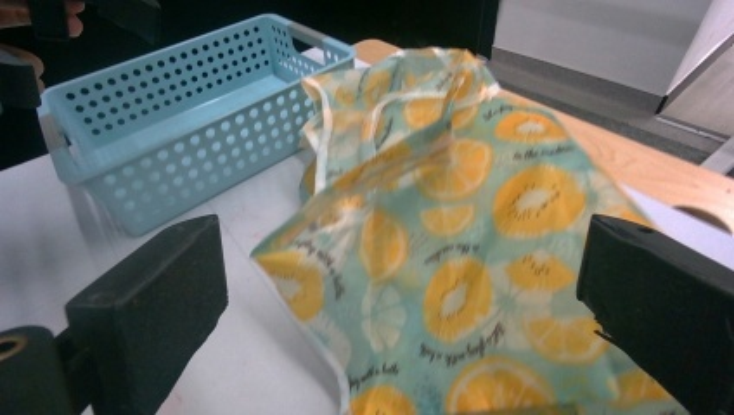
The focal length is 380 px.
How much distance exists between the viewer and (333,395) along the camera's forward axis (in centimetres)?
23.7

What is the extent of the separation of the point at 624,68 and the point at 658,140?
328 millimetres

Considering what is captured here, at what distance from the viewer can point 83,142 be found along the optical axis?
17.30 inches

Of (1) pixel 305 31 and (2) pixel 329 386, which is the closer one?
(2) pixel 329 386

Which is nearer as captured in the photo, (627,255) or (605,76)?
(627,255)

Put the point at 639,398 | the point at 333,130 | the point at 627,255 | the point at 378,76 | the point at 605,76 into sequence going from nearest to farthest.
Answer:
the point at 627,255, the point at 639,398, the point at 333,130, the point at 378,76, the point at 605,76

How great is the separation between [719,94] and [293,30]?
1.819m

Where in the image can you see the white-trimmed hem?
[338, 367]

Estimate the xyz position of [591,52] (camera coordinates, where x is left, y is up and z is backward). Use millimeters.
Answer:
(-907, 623, -1505)

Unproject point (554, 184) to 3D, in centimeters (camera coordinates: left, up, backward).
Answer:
(-10.2, 1.2, -20.3)

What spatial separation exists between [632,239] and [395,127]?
0.203 metres

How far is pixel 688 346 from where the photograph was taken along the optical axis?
65 millimetres

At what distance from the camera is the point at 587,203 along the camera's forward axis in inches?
7.52

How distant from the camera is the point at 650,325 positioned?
0.072 meters

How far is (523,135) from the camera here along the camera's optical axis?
239 mm

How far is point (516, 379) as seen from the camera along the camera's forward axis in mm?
169

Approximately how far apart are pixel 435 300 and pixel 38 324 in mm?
315

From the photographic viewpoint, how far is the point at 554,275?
0.177 metres
